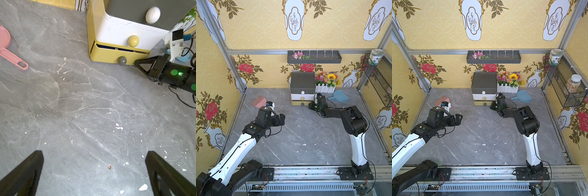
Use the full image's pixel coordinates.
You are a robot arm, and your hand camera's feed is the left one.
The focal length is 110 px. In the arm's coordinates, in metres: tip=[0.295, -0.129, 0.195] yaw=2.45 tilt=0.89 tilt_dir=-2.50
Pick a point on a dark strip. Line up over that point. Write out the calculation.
Dark strip: at (104, 46)
Where the gripper would land: (70, 148)
Gap right in the picture ≈ 0.080 m
Gap up in the picture ≈ 0.270 m
Picture right, in the arm's axes = (cos(yaw), sin(yaw)) = (cos(2.45), sin(2.45)) = (-0.770, 0.638)
Picture up, in the arm's axes = (-sin(yaw), cos(yaw)) = (-0.638, -0.770)
Move = gap right × picture right + gap up × picture up = 0.080 × (-0.770, 0.638) + 0.270 × (-0.638, -0.770) = (-0.234, -0.157) m
New position = tip + move = (0.295, -0.129) + (-0.234, -0.157) = (0.061, -0.286) m
Distance to move = √((-0.234)² + (-0.157)²) = 0.282 m
Lined up to begin with (within 0.02 m)? 0.282 ≥ 0.02, so no
